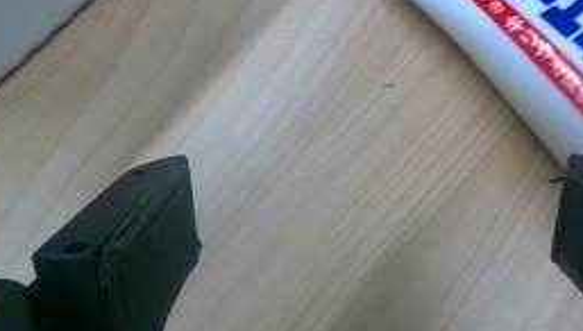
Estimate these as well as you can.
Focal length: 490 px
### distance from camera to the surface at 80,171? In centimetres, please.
16 cm

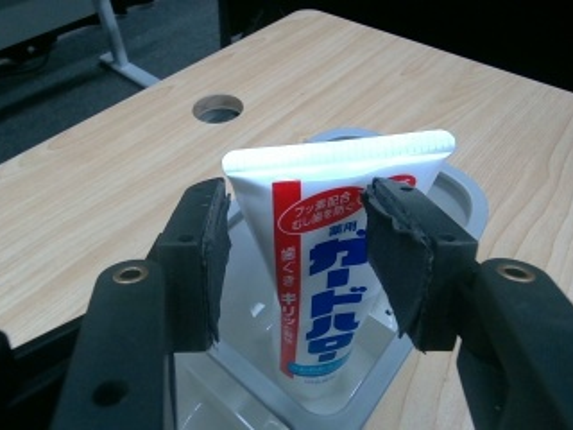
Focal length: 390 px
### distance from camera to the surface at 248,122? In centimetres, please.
36 cm

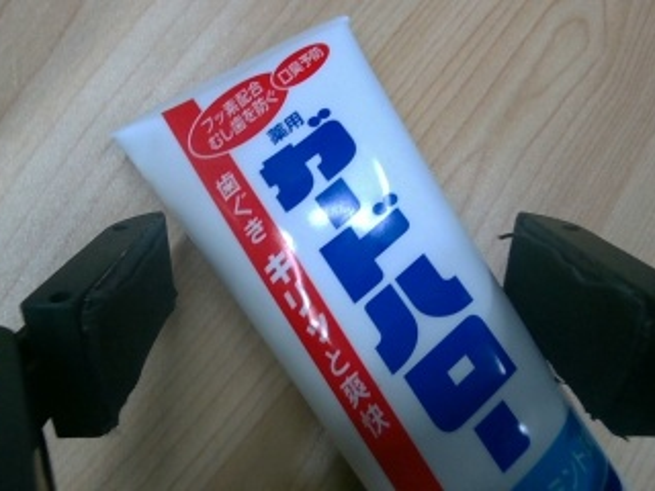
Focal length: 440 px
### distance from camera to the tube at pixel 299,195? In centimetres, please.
9 cm

